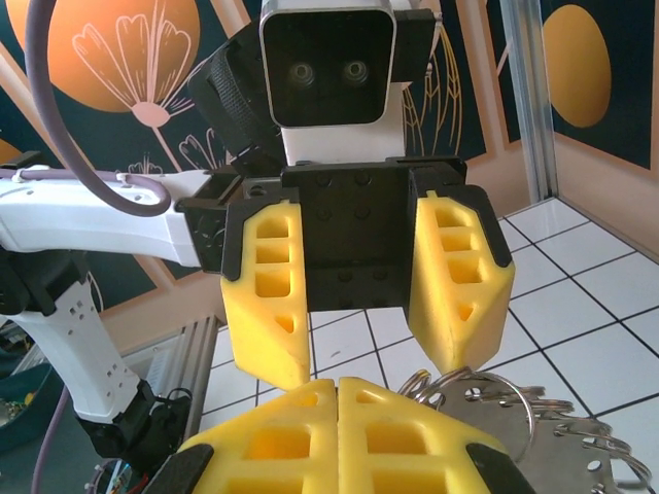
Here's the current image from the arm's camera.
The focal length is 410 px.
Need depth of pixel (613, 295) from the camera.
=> 20.9 in
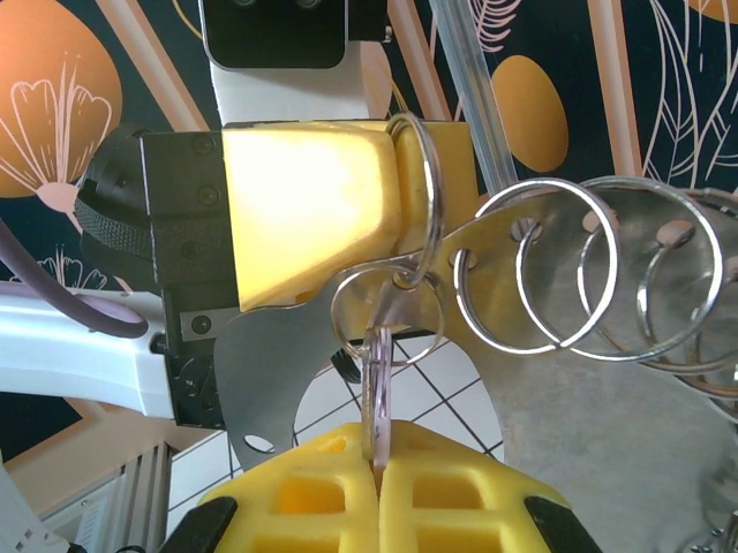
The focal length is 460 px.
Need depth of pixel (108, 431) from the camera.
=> 28.7 in
